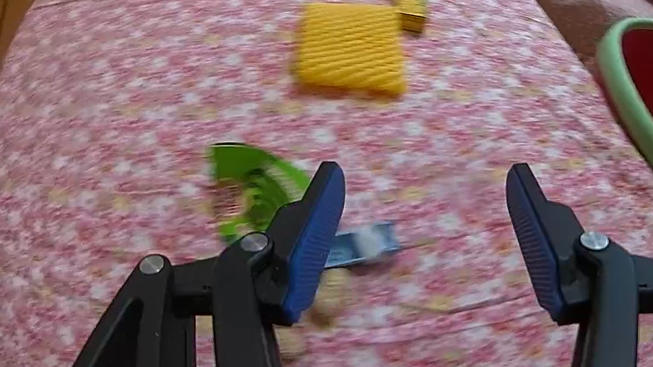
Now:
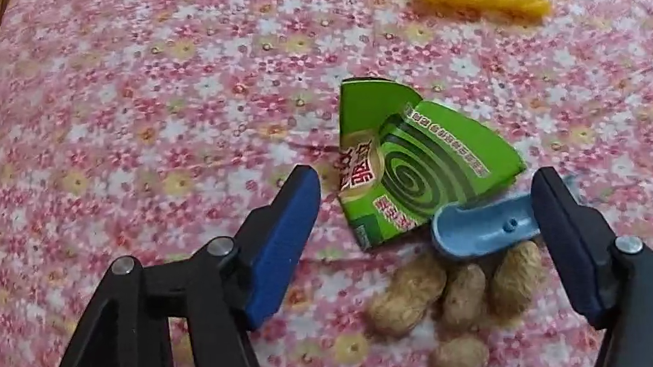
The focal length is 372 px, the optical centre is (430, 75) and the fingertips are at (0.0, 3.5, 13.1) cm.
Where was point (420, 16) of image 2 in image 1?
[299, 94]
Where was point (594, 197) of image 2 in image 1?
[414, 243]
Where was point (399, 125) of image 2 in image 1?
[262, 176]
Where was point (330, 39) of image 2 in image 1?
[230, 110]
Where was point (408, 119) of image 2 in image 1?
[267, 173]
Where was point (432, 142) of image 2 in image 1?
[280, 190]
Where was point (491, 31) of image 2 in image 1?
[352, 106]
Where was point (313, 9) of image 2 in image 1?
[222, 87]
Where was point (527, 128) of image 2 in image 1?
[363, 185]
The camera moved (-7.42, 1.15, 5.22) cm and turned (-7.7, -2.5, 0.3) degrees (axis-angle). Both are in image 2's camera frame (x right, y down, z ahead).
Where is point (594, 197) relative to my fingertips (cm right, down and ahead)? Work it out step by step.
In image 1: (414, 243)
Lens distortion: too large to triangulate
Depth ≈ 15.1 cm
Right of the camera ≈ 7.4 cm
Down from the camera ≈ 5.6 cm
From the fingertips = (right, down, depth) − fingertips = (7.4, 5.6, 15.1) − (0.0, 3.5, 13.1) = (7.4, 2.1, 2.0) cm
Is that point where the fingertips would close? no
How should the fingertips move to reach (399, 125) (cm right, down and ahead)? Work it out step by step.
In image 1: (262, 176)
Lens distortion: too large to triangulate
Depth ≈ 14.6 cm
Right of the camera = (x − centre x) × depth ÷ focal length = (399 − 430) × 14.6 ÷ 372 = -1.2 cm
Down from the camera = (y − centre y) × depth ÷ focal length = (125 − 75) × 14.6 ÷ 372 = 2.0 cm
From the fingertips = (right, down, depth) − fingertips = (-1.2, 2.0, 14.6) − (0.0, 3.5, 13.1) = (-1.2, -1.5, 1.5) cm
Is that point where the fingertips would close? no
